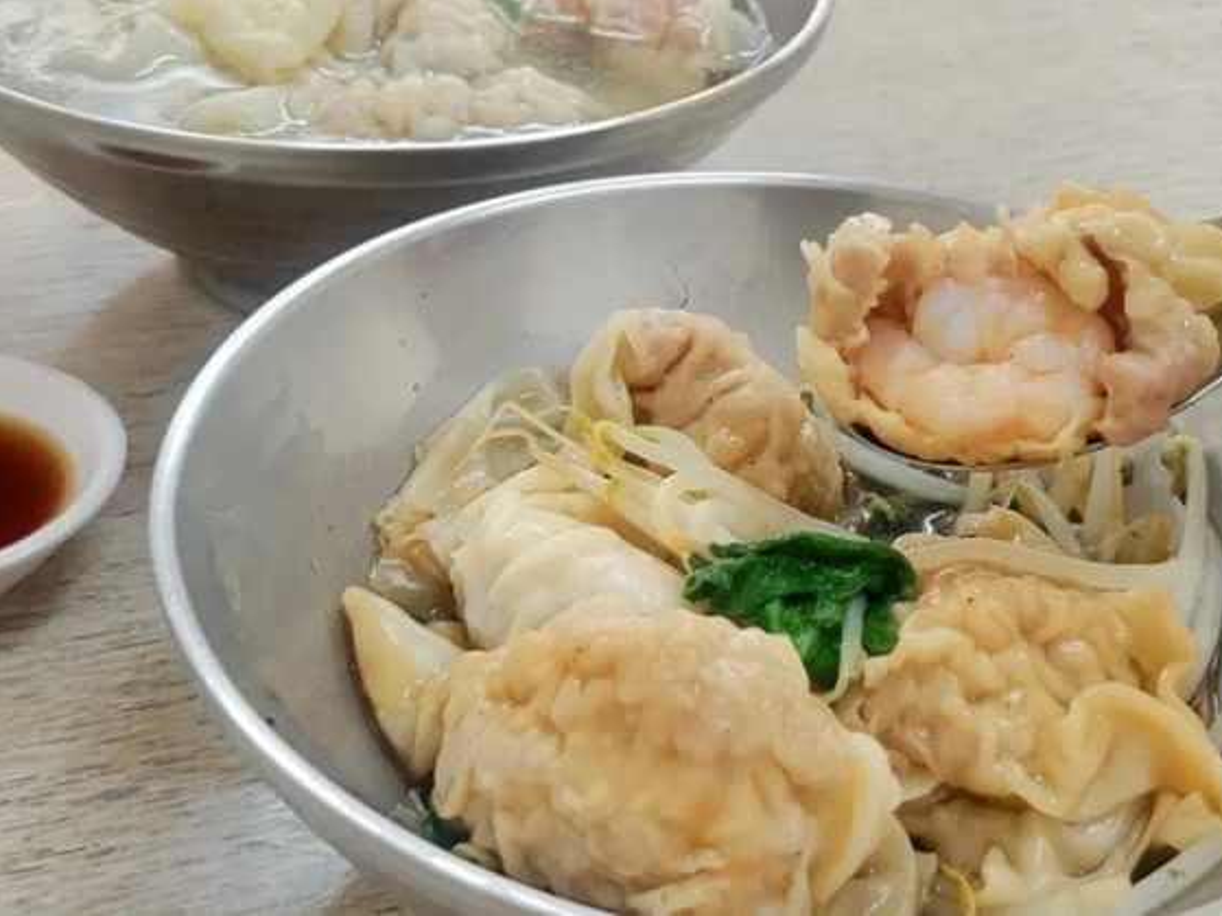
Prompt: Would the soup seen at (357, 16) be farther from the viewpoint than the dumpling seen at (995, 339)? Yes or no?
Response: yes

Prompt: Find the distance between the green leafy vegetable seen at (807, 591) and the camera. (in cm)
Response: 34.3 cm

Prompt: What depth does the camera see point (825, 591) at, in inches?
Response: 13.5 in

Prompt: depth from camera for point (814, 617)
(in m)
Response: 0.339 m

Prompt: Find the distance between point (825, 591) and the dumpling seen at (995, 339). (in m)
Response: 0.044 m

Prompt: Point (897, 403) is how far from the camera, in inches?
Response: 14.0 in

